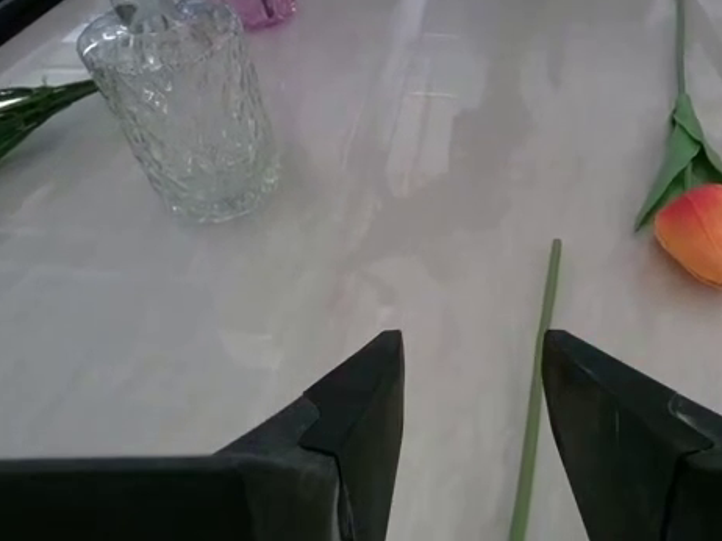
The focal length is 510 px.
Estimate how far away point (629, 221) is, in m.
0.249
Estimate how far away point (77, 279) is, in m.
0.228
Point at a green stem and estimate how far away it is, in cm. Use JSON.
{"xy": [527, 465], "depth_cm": 17.4}
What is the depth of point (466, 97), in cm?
31.8
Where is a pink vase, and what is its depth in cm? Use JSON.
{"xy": [260, 5], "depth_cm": 38.1}
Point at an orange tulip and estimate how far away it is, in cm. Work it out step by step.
Location: (697, 222)
Edges: (690, 189), (712, 286)
Size in the image = sqrt((712 - 690)^2 + (286 - 189)^2) = 99 px
Real size ≈ 4.2 cm
Depth = focal length * real size / size in the image = 510 * 4.2 / 99 = 21.6 cm
